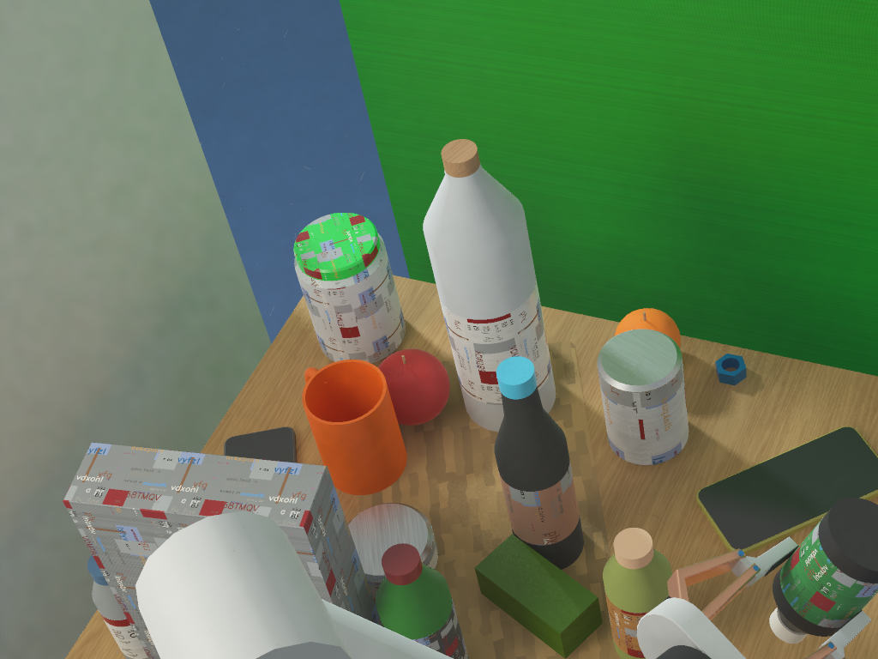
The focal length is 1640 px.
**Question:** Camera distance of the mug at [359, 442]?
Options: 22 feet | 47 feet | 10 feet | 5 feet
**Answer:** 5 feet

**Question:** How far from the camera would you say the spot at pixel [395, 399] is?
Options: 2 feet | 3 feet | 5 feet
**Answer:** 5 feet

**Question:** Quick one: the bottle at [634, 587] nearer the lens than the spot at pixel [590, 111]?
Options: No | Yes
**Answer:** Yes

